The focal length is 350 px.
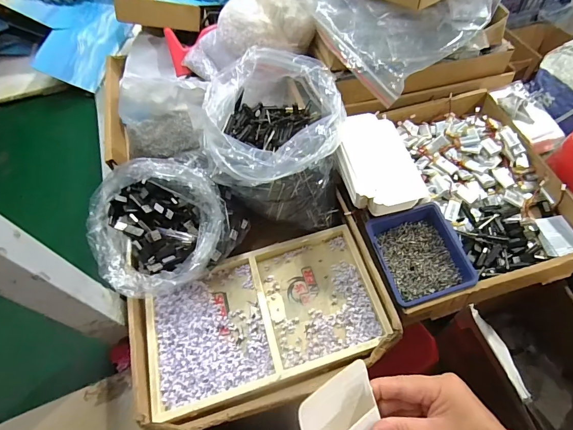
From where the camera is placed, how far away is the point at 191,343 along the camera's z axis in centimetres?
50.6

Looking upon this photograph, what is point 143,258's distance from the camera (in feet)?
1.82

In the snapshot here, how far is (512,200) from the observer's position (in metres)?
0.56

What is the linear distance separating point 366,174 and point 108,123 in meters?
0.52

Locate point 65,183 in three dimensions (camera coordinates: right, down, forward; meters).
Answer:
(-0.434, -0.062, 0.753)

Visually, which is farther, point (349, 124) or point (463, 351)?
point (463, 351)

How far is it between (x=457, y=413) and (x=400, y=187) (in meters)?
0.30

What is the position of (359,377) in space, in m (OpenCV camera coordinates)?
(0.061, 0.132, 0.283)

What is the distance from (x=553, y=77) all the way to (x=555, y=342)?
0.87 m

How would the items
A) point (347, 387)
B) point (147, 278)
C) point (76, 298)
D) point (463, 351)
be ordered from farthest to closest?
1. point (463, 351)
2. point (147, 278)
3. point (76, 298)
4. point (347, 387)

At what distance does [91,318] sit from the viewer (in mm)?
462

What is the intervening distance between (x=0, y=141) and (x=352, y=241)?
0.77 meters

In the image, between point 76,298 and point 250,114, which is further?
point 250,114

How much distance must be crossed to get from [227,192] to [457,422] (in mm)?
425

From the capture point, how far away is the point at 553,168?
58.2cm

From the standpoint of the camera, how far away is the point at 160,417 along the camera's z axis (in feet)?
1.51

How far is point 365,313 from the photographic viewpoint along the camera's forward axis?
50.9 centimetres

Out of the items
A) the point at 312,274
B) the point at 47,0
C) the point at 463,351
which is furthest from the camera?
the point at 463,351

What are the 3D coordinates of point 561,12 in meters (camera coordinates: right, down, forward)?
(1.385, -1.020, 1.649)

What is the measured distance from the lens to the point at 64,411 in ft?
1.67

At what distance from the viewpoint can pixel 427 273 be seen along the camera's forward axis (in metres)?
0.51

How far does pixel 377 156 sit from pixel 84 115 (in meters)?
0.67

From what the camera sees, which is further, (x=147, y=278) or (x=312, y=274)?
(x=312, y=274)
